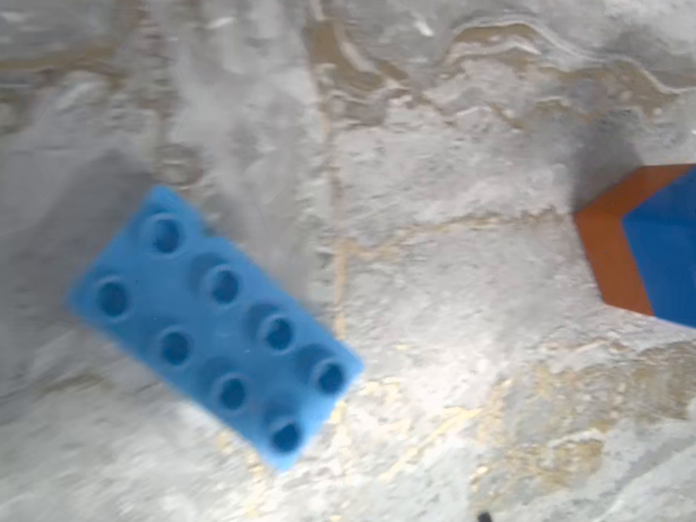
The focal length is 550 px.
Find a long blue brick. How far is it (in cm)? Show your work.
Pixel: (181, 298)
Edge pixels: (111, 241), (329, 415)
Span in the image = sqrt((329 - 111)**2 + (415 - 241)**2) = 279 px
True span ~ 6.0 cm
Distance = focal length * true span / span in the image = 550 * 6.0 / 279 = 11.8 cm
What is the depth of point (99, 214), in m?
0.129
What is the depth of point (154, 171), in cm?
13.2
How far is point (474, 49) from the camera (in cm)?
15.2
